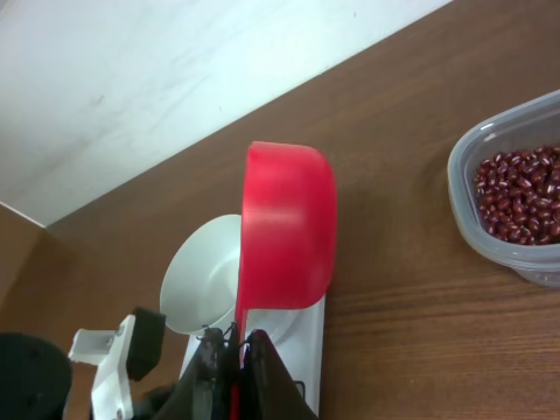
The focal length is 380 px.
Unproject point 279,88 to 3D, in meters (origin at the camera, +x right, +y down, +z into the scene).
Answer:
(-0.002, -0.200, 0.625)

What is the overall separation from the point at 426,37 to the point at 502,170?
297mm

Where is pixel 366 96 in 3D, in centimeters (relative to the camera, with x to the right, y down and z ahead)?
(11.0, -14.6, 49.9)

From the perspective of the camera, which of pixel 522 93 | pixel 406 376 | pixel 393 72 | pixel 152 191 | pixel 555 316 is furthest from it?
pixel 152 191

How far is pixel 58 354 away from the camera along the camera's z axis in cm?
17.2

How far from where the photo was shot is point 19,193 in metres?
0.89

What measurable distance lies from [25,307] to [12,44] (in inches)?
20.90

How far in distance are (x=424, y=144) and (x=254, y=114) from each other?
0.33 m

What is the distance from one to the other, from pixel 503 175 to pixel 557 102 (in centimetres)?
5.3

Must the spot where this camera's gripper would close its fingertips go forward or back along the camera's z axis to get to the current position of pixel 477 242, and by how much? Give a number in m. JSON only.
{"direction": "forward", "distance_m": 0.139}

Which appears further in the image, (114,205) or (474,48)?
(114,205)

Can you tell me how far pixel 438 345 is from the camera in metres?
0.28

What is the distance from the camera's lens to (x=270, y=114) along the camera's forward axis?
0.62 m

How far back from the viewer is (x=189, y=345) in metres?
0.40

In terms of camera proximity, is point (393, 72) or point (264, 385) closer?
point (264, 385)

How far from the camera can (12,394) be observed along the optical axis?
14.8 centimetres

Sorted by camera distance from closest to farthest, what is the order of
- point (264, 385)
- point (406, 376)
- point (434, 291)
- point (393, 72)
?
1. point (264, 385)
2. point (406, 376)
3. point (434, 291)
4. point (393, 72)

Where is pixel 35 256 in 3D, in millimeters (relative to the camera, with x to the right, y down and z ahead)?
(-629, 119, 913)

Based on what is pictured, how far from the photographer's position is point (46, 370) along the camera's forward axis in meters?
0.16

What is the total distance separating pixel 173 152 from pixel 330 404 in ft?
1.91

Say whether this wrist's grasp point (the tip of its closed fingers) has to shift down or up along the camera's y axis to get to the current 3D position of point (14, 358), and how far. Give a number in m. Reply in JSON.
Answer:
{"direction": "down", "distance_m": 0.033}

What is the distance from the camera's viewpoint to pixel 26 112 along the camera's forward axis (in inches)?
27.49

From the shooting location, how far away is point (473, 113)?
38.7 centimetres

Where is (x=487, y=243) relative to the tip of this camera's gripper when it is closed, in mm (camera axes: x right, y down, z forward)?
(128, -16, 134)

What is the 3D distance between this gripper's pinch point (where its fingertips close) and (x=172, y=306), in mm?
282

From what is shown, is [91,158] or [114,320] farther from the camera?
[91,158]

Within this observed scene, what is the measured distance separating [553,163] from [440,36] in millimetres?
290
